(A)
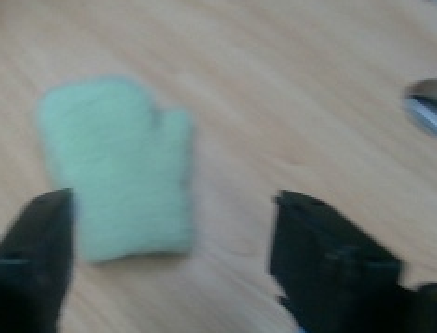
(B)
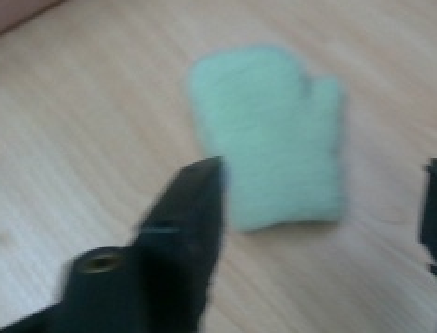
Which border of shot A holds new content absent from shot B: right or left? Right.
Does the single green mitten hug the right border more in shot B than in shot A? Yes.
